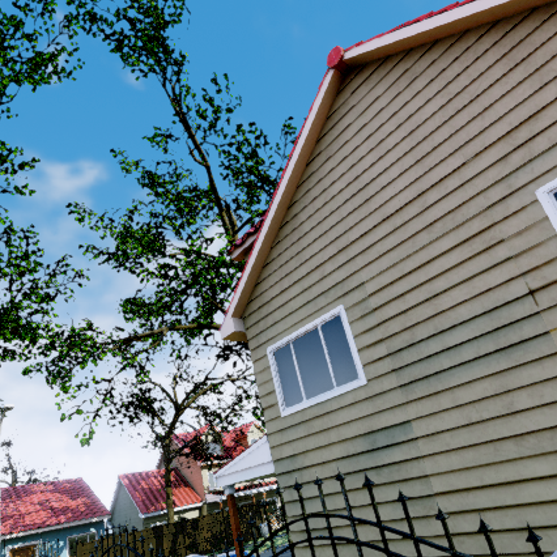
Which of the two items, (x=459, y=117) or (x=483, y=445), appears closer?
(x=483, y=445)

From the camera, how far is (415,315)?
6135 mm

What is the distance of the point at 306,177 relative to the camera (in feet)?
27.2

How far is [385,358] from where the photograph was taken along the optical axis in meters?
6.34

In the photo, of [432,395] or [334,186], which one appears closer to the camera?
[432,395]

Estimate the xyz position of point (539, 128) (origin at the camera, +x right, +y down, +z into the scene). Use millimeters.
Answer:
(3097, -1736, 5505)

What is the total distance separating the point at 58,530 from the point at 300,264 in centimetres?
2727

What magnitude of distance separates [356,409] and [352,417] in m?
0.15

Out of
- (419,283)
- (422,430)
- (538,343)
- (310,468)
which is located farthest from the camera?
(310,468)

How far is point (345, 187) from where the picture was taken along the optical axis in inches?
298

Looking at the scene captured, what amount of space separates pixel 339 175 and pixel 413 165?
1.41 m

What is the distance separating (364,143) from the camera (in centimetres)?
745

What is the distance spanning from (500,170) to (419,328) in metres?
2.24

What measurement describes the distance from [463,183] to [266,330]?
14.0ft

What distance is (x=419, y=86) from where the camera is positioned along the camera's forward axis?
6871 mm

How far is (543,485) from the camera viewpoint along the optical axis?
4.60m

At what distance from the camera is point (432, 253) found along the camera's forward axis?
6153 mm

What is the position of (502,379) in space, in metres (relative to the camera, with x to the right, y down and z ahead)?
(2.71, 1.26, 5.14)

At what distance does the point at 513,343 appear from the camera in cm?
514

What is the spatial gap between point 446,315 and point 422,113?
10.1 ft

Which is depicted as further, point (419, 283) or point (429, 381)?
point (419, 283)

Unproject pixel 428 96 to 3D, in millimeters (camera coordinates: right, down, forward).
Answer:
(2167, -2613, 6720)

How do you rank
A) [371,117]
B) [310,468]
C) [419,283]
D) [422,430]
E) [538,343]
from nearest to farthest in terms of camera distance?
[538,343], [422,430], [419,283], [310,468], [371,117]
